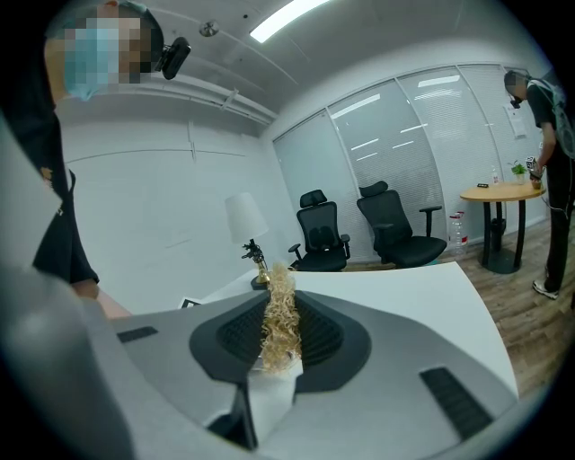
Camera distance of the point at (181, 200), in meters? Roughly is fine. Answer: The depth is 1.3 m.
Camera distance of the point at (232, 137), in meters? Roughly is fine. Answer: The depth is 1.9 m.
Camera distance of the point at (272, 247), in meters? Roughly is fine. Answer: The depth is 2.1 m.
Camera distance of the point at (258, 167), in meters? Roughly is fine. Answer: The depth is 2.2 m.
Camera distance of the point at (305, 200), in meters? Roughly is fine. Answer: The depth is 1.7 m.
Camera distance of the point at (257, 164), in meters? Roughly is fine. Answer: The depth is 2.2 m.
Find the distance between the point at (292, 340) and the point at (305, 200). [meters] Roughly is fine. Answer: I get 1.7 m.
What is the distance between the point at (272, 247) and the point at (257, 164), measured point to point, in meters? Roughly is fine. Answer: Straight line: 1.4 m.
